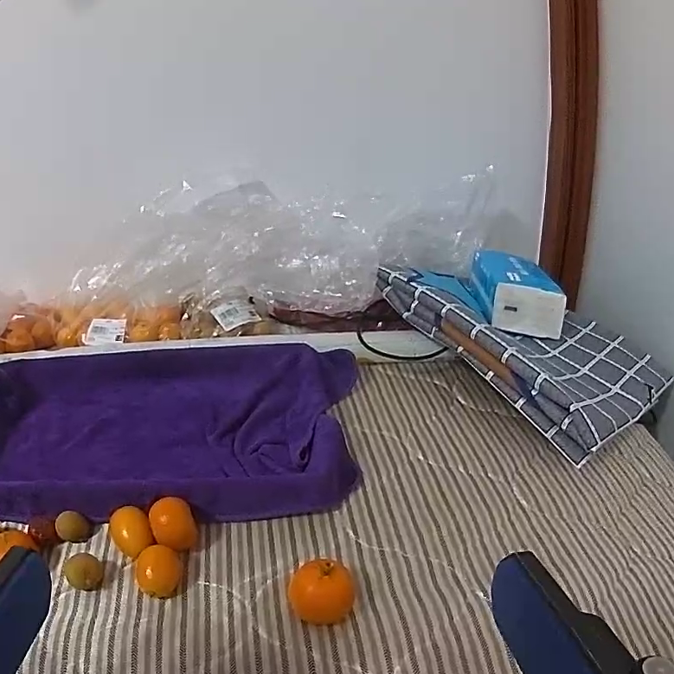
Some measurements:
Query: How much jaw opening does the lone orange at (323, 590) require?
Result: About 4.4cm, judging by the image.
